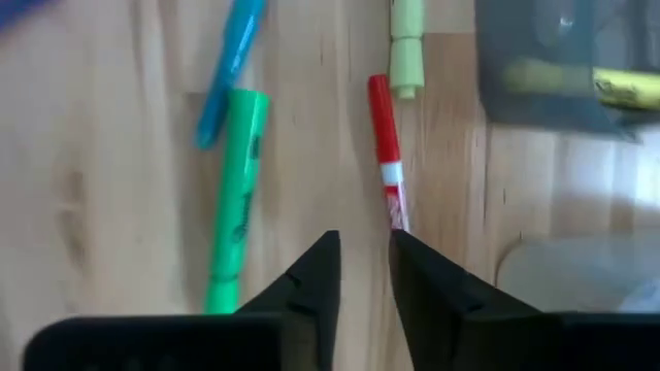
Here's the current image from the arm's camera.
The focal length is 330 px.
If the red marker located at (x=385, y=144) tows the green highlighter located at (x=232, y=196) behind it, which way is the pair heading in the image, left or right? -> right
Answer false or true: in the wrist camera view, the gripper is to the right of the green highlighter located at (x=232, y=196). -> true
